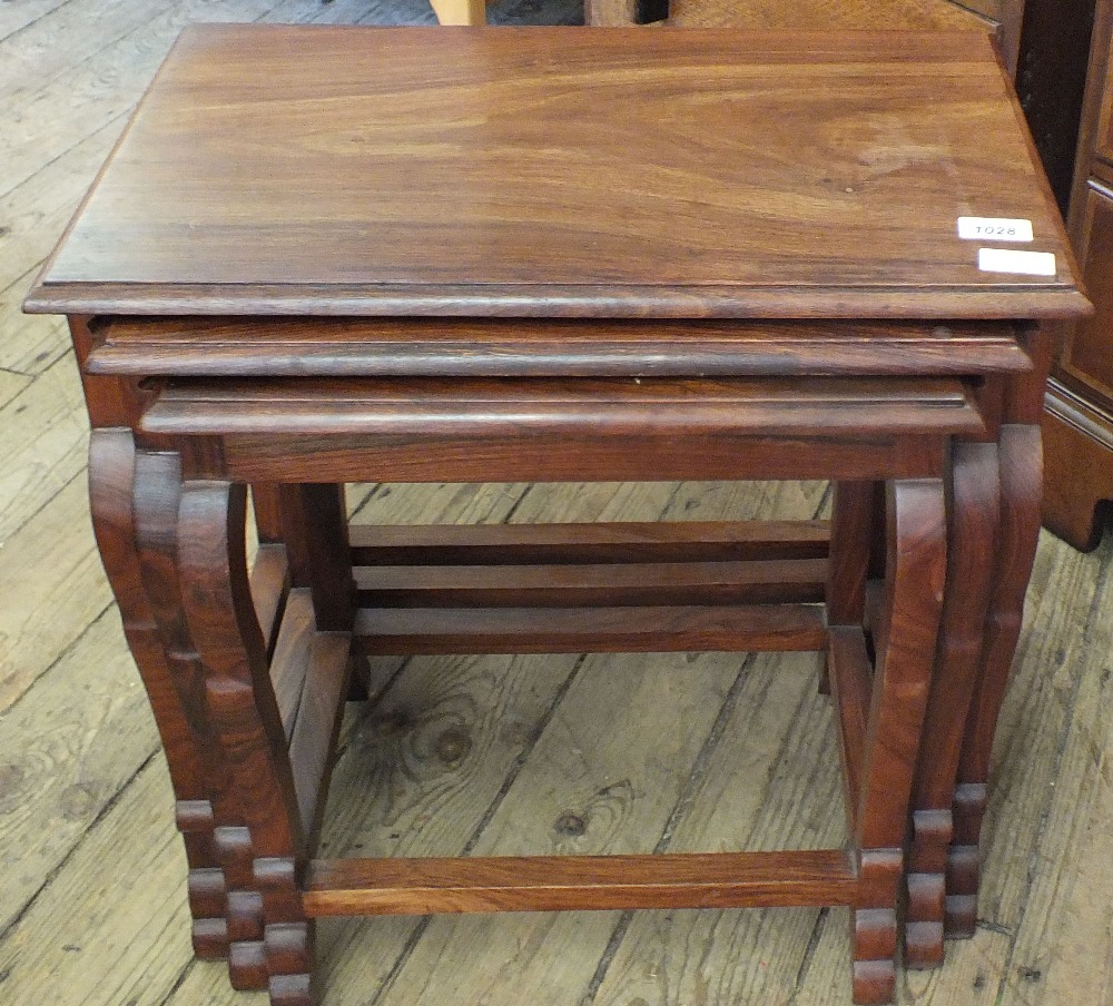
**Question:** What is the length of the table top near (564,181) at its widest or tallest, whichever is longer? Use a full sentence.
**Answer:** The maximum extent of the table top near (564,181) is roughly 0.53 m.

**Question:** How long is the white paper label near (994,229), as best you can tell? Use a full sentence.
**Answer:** The maximum extent of the white paper label near (994,229) is roughly 0.04 m.

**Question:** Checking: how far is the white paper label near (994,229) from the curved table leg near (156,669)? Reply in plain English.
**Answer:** Straight-line distance, the white paper label near (994,229) to the curved table leg near (156,669): 0.54 m.

